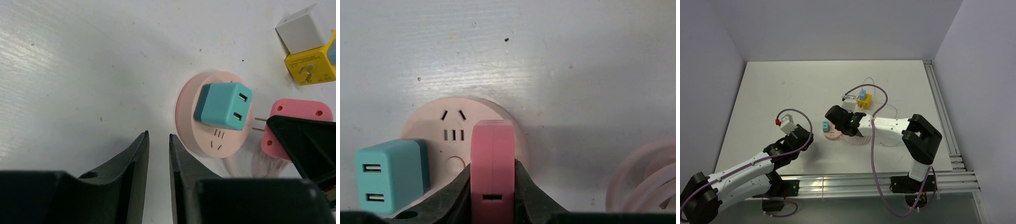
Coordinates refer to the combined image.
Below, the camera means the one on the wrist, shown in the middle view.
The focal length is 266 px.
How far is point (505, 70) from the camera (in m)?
0.20
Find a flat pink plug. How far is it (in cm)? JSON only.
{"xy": [493, 197], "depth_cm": 10.0}
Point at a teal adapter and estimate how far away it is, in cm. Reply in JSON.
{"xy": [389, 175], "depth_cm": 15.3}
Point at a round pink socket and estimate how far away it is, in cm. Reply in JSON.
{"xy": [456, 126], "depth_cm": 18.8}
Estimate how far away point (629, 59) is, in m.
0.19
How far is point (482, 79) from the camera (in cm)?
20.9
